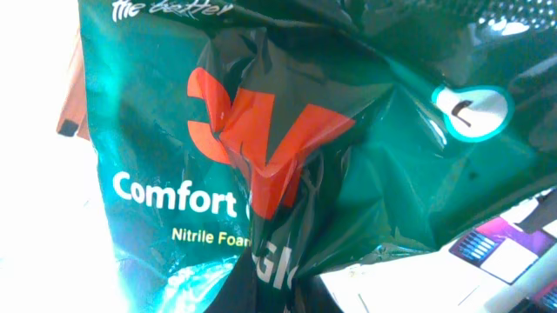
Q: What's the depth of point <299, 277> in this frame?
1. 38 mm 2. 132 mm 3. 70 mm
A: 3.
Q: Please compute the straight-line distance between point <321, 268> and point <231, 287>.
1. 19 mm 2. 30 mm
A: 2.
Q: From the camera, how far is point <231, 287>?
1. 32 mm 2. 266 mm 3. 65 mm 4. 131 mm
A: 3.
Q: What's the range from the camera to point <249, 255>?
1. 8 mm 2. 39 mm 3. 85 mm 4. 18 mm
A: 3.
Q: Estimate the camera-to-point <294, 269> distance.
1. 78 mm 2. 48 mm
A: 1.
